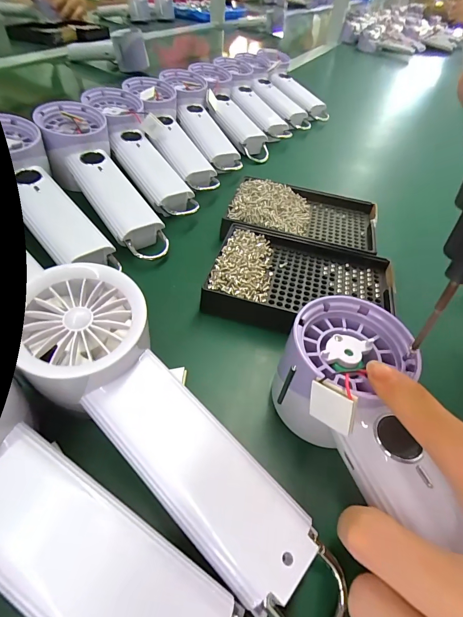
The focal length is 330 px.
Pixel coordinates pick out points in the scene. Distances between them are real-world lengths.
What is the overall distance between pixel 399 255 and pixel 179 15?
5.133 ft

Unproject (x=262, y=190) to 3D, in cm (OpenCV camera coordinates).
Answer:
(3.0, -11.6, 32.4)

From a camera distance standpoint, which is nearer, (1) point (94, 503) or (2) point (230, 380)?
(1) point (94, 503)

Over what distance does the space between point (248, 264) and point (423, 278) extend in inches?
79.08

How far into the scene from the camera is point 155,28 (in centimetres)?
112.1

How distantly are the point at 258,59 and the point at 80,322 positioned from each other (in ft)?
1.935

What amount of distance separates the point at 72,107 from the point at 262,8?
8.485ft

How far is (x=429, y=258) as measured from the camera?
1899 mm

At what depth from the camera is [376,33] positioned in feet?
3.696

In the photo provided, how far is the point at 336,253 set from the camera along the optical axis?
0.279m

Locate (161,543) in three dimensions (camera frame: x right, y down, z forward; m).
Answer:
(-0.027, 0.092, 0.129)

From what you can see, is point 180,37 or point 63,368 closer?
point 63,368

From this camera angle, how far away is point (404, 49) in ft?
3.790

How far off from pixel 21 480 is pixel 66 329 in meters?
0.062

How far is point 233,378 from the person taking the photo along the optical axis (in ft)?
0.752

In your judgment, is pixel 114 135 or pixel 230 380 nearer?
pixel 230 380

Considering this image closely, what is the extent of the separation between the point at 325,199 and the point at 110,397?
293 mm

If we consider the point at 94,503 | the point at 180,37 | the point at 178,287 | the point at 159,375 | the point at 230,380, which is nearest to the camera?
the point at 94,503

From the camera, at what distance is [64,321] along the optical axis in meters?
0.154

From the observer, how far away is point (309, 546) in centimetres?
13.0

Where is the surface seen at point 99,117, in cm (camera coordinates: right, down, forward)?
(-13.0, -18.9, 32.8)

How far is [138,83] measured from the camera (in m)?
0.399

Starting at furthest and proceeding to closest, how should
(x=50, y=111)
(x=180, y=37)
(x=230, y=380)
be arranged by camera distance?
(x=180, y=37) → (x=50, y=111) → (x=230, y=380)
